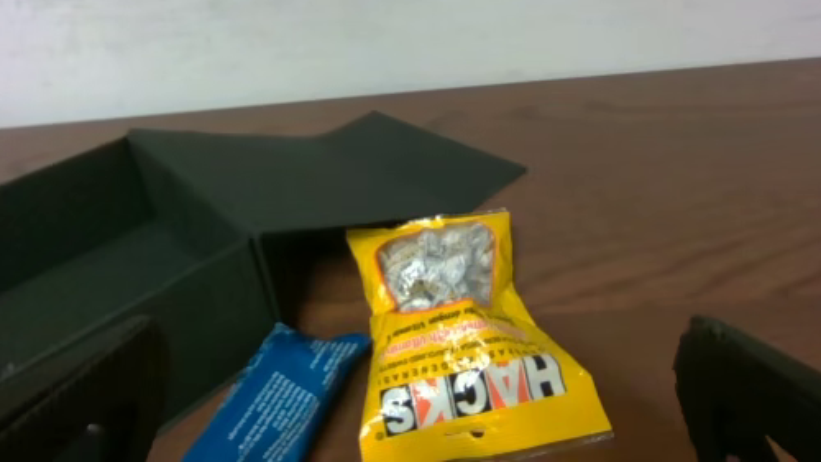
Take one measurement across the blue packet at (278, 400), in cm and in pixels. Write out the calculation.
Actual span ≈ 4.4 cm
Opposite edges: (240, 374), (317, 426)
Span in pixels = √((317 − 240)² + (426 − 374)²) = 93 px
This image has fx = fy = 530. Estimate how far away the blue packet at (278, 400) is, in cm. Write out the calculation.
Depth = focal length × actual span / span in pixels = 530 × 4.4 / 93 = 25.1 cm
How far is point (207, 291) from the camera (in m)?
0.266
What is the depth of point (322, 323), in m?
0.324
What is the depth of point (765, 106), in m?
0.510
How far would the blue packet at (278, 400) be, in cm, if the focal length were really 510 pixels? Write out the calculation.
Depth = focal length × actual span / span in pixels = 510 × 4.4 / 93 = 24.1 cm
